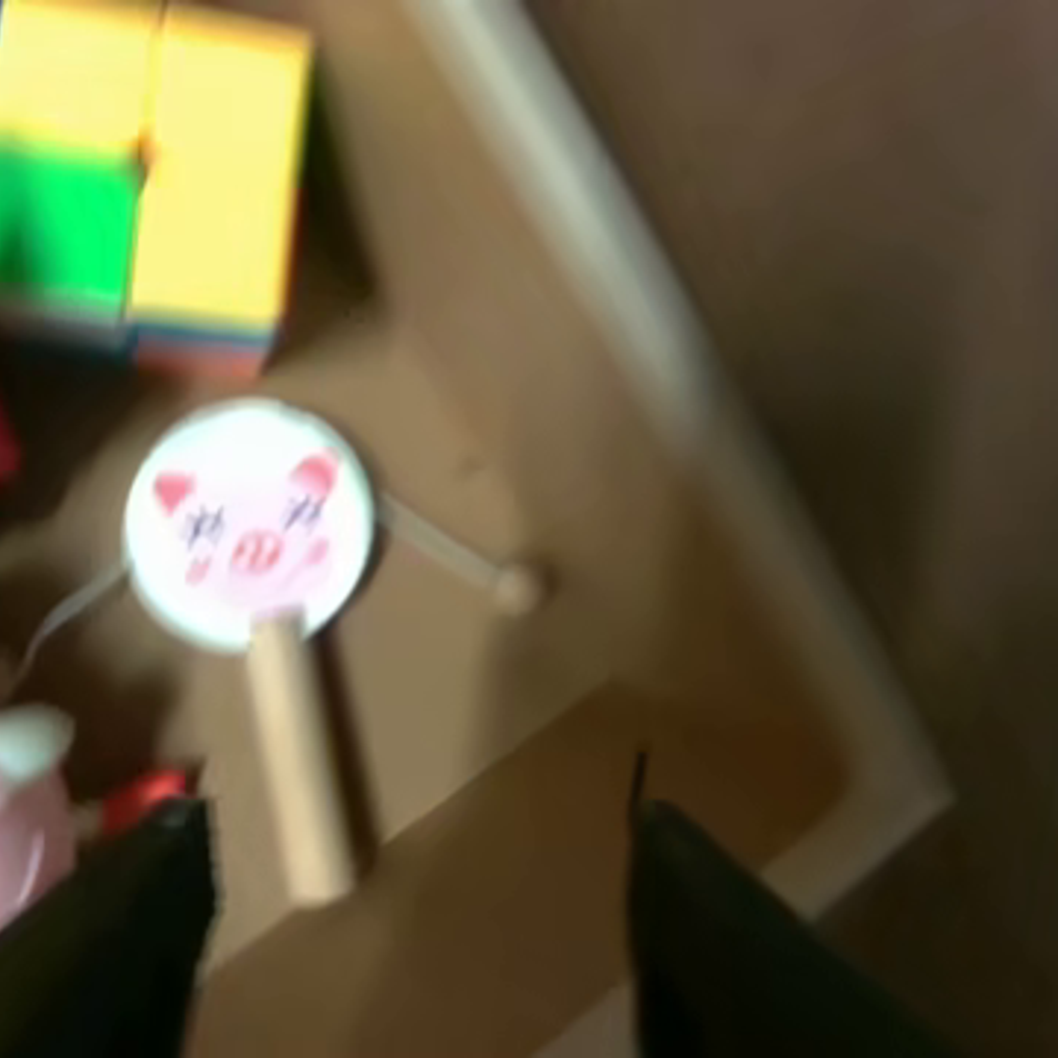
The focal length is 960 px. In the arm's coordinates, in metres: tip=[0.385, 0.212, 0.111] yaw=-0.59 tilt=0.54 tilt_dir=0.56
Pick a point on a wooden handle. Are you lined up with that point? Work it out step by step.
Wooden handle: at (286, 689)
Spot straight below the gripper: (286, 719)
Error right in the picture ≈ 0.001 m
Error up in the picture ≈ 0.006 m
Picture right, in the arm's axes = (cos(yaw), sin(yaw)) = (cos(-0.59), sin(-0.59)) = (0.831, -0.556)
Picture up, in the arm's axes = (-sin(yaw), cos(yaw)) = (0.556, 0.831)
Move = error right × picture right + error up × picture up = 0.001 × (0.831, -0.556) + 0.006 × (0.556, 0.831) = (0.004, 0.004) m
Target = tip + move = (0.385, 0.212) + (0.004, 0.004) = (0.389, 0.216) m
Distance to move = √(0.004² + 0.004²) = 0.006 m
Lined up (within 0.02 m)? 0.006 < 0.02, so yes
